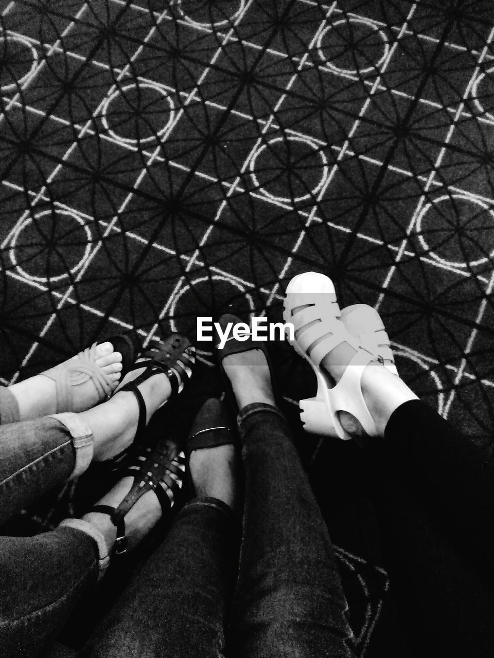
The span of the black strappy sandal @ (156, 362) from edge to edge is 0.08m.
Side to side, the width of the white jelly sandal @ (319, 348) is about 0.09m.
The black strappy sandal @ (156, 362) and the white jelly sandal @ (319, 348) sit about 0.23m from each other.
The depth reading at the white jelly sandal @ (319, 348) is 0.95m.
